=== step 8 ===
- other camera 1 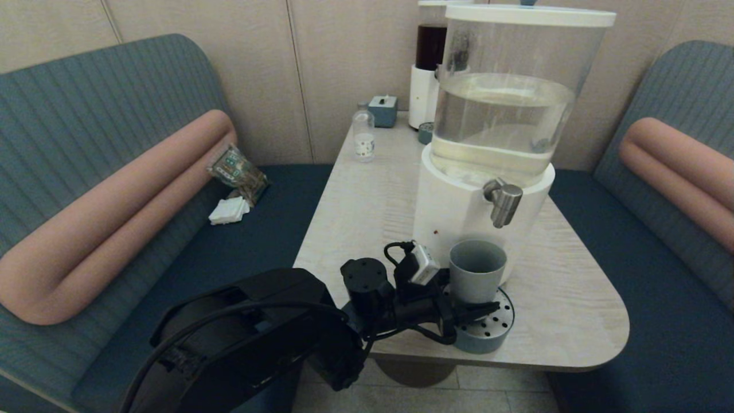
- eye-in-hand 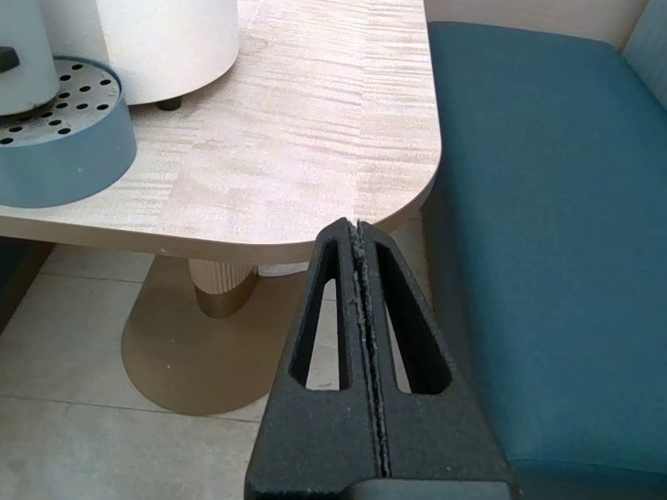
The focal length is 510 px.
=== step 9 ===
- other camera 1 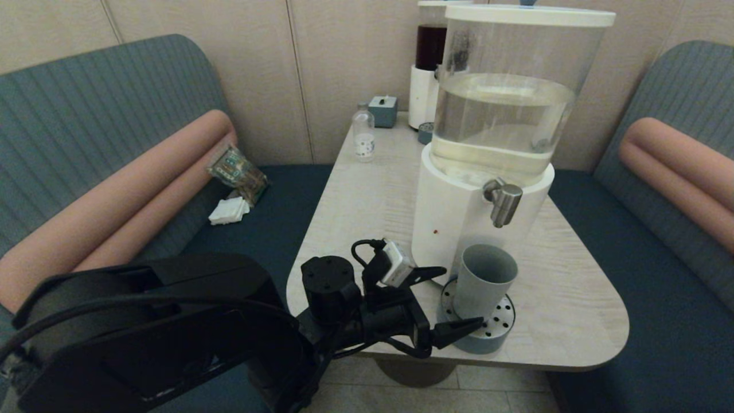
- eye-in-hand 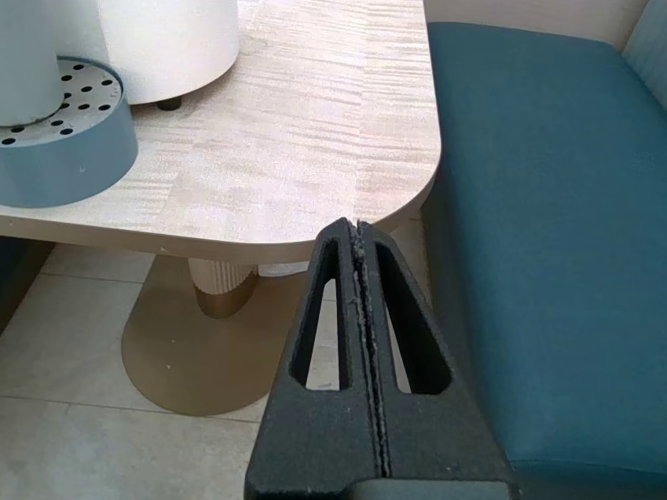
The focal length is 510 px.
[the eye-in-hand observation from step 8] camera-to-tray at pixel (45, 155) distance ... 30 centimetres
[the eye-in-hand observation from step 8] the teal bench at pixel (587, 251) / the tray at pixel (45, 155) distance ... 77 centimetres
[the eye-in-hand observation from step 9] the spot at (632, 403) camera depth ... 63 centimetres
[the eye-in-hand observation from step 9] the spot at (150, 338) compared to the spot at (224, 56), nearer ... The spot at (224, 56)
